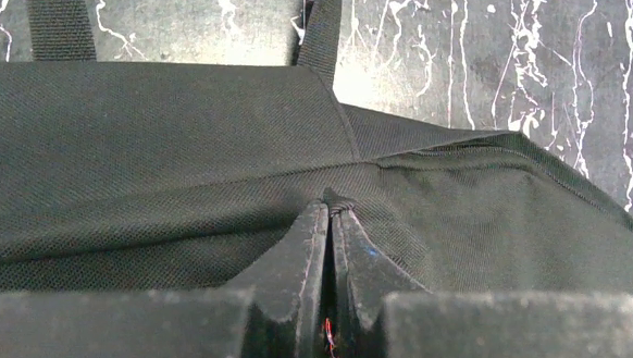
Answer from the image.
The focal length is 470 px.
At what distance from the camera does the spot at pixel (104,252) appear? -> 14.7 centimeters
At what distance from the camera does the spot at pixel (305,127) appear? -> 18.5 centimeters
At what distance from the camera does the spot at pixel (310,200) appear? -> 16.8 centimeters
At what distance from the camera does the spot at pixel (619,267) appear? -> 23.4 centimeters
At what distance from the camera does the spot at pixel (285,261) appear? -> 9.4 centimeters
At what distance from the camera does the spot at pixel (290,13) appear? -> 23.6 centimeters
